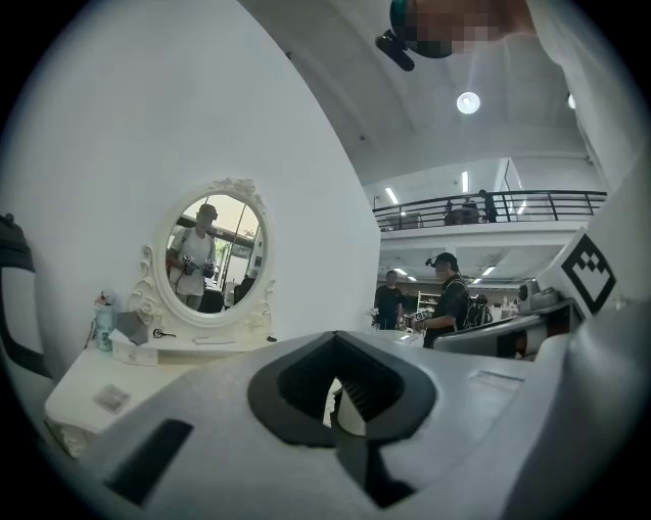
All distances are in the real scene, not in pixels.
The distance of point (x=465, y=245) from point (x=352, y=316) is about 3.12 meters.
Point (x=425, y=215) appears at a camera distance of 3.56 meters.
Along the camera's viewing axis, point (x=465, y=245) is 2.64 meters out.
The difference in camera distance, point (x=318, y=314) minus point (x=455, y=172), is -2.52 meters.
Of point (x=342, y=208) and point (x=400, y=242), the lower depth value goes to point (x=342, y=208).
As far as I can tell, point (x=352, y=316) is 1.49 meters from the camera.
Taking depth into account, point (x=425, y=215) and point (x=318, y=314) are 3.97 meters apart.
